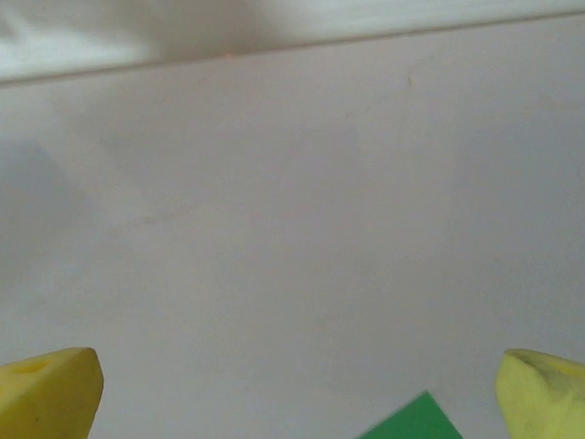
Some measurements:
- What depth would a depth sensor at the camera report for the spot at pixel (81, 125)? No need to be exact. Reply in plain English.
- Approximately 43 centimeters.
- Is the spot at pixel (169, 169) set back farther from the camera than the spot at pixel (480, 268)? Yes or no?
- yes
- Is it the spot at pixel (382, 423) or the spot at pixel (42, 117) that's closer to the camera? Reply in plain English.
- the spot at pixel (382, 423)
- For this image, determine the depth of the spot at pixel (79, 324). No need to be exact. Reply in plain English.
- Roughly 27 centimeters from the viewpoint.
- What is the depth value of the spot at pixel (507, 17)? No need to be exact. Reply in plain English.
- Close to 38 centimeters.
